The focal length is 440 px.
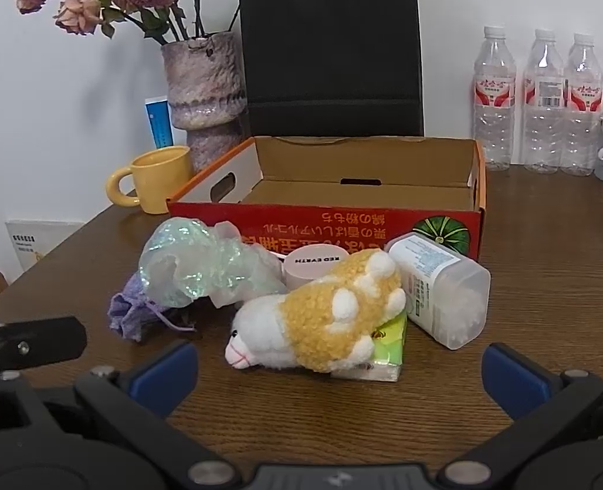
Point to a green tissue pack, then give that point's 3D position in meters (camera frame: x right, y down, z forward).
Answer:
(386, 355), at (0.059, 0.078, 0.297)

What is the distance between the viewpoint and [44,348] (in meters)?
0.16

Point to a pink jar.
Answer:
[312, 267]

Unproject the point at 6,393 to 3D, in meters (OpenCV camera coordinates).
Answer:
(-0.063, 0.031, 0.072)

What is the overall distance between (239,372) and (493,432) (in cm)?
19.2

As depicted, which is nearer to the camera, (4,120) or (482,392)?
(482,392)

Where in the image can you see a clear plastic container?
[439, 291]

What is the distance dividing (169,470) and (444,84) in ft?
2.31

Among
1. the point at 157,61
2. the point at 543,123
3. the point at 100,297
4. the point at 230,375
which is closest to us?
the point at 230,375

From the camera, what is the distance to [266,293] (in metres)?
0.34

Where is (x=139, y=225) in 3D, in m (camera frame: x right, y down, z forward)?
(-0.235, -0.027, 0.603)

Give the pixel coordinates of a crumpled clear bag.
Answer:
(198,262)

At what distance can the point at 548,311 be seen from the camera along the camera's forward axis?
1.105 ft

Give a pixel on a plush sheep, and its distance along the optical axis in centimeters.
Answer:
[318, 320], 26.5 centimeters

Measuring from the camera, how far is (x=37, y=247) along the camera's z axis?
1.19 metres

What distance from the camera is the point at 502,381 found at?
0.369 ft

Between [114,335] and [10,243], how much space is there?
1184mm

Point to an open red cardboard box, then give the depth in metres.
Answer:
(330,223), 0.413 metres

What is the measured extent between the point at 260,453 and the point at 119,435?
0.22 meters

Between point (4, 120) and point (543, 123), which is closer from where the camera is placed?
point (543, 123)

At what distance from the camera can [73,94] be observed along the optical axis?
0.88 m

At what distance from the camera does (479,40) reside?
0.59 meters

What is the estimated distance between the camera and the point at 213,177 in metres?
0.56
